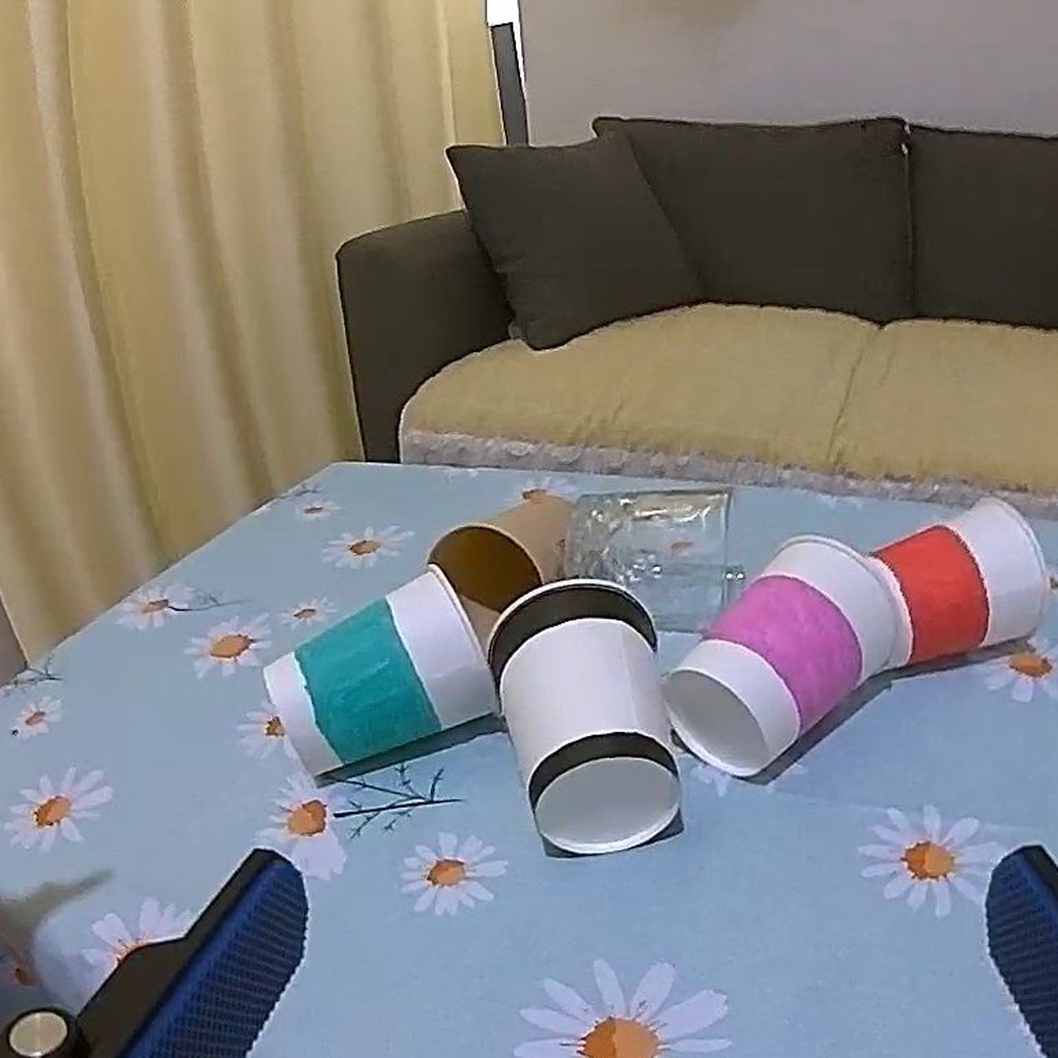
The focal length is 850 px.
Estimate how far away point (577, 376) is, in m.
1.01
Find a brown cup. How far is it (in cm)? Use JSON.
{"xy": [500, 553], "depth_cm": 45.2}
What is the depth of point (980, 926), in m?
0.26
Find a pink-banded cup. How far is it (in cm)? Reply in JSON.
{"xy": [779, 658], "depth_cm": 32.5}
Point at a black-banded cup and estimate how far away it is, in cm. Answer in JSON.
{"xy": [589, 732], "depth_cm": 29.1}
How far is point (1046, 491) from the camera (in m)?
0.78
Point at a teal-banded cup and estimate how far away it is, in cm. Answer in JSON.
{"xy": [373, 688], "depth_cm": 33.9}
